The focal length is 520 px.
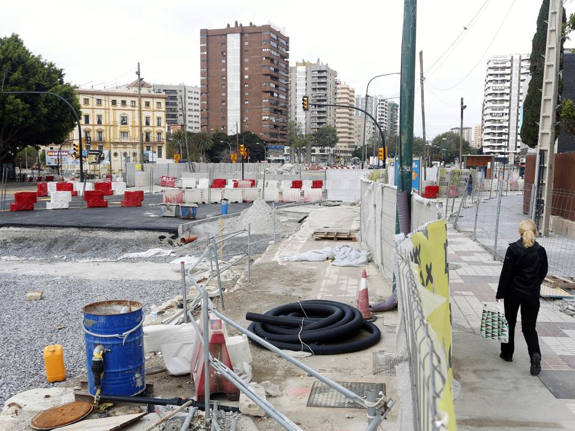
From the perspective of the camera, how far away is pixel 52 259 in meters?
19.2

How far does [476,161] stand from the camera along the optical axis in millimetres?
64617

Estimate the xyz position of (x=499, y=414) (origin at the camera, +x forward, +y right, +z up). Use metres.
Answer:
(5.05, 2.05, -1.93)

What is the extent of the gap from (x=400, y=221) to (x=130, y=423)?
5711 millimetres

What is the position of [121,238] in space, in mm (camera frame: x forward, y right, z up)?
(20668, -6605, -925)

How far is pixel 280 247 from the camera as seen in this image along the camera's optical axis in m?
16.3

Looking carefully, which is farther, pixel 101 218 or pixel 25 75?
pixel 25 75

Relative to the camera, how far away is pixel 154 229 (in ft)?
69.1

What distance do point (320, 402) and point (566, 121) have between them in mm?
21228

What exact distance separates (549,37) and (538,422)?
685 inches

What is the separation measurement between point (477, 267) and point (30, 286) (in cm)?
1148

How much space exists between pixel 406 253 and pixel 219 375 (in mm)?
3313

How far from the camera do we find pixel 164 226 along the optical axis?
2170cm

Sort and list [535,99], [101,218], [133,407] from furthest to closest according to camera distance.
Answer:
1. [535,99]
2. [101,218]
3. [133,407]

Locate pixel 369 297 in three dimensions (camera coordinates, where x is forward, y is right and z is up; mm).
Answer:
(9625, 1507, -1514)

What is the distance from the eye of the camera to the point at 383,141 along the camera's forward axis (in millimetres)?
31295

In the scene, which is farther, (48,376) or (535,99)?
(535,99)

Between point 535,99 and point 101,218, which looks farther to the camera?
point 535,99

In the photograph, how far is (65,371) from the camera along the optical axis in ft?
23.0

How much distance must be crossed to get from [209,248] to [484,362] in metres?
5.29

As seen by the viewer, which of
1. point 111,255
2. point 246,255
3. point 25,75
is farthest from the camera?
point 25,75

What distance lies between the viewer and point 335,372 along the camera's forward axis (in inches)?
242

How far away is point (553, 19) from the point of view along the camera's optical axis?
18016mm
